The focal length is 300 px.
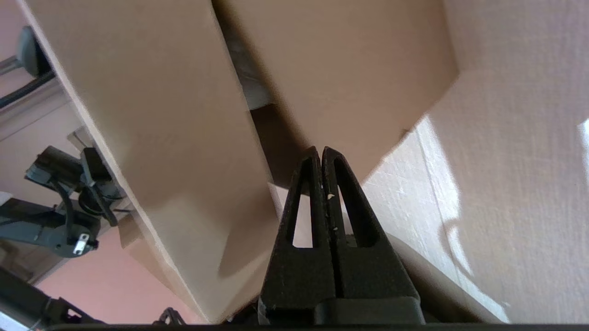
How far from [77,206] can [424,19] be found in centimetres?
54.4

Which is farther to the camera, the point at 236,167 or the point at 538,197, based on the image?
the point at 538,197

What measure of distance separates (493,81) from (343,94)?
0.093 metres

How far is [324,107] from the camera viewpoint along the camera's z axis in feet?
0.461

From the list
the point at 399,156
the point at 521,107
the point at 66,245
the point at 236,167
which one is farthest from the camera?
the point at 66,245

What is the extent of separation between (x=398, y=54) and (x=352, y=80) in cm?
3.3

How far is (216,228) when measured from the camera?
0.416 ft

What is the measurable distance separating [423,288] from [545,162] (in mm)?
350

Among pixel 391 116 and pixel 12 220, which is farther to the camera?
pixel 12 220

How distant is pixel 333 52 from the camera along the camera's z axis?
137 mm

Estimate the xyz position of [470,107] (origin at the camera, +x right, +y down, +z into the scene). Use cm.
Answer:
(11.3, -3.8, 19.0)

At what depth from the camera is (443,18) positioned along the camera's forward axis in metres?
0.164

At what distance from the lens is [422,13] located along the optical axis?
15.9cm

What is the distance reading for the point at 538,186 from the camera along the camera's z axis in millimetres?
197

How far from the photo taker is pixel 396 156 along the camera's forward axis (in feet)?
0.934

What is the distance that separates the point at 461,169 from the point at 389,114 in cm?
11.4

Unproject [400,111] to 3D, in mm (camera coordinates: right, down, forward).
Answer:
(59, -31, 167)

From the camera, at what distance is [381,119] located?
0.160 m

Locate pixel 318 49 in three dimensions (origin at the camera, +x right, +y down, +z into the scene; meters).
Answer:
(0.010, -0.052, 0.131)

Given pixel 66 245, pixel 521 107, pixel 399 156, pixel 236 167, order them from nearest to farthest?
pixel 236 167, pixel 521 107, pixel 399 156, pixel 66 245

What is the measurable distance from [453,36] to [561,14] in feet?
0.155

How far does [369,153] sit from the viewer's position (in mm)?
159

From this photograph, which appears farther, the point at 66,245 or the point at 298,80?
the point at 66,245
